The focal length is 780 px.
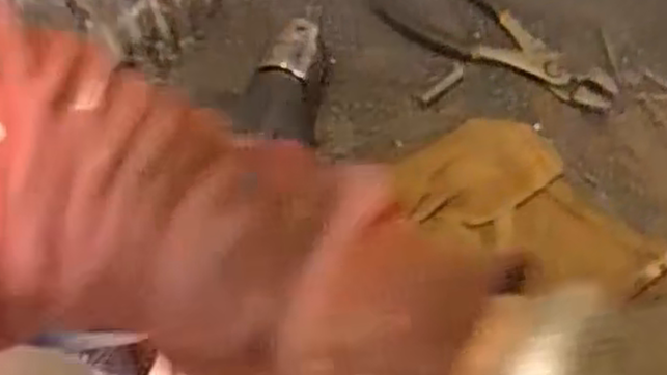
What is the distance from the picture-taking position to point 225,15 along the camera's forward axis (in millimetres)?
611

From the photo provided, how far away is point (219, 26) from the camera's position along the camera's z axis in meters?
0.601

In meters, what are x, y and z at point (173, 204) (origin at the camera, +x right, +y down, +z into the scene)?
(-0.050, 0.006, 0.258)

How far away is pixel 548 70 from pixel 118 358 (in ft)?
1.141

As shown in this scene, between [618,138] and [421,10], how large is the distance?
176 millimetres

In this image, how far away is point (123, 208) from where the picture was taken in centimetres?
26.0

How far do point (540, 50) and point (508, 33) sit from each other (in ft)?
0.093

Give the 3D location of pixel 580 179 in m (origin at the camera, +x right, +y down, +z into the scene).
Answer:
(0.171, -0.006, 0.523)

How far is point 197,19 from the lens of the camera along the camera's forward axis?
1.958 feet

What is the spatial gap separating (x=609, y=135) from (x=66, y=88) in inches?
15.24

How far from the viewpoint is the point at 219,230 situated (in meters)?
0.250

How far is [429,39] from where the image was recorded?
0.587 m

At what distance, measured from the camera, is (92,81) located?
27.8 centimetres

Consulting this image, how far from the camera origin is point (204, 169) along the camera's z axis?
0.866ft

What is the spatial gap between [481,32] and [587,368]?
1.387 feet

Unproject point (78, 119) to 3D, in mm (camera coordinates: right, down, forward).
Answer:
(-82, -22, 269)

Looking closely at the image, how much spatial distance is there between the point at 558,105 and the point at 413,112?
0.347 feet

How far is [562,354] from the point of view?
0.642 feet
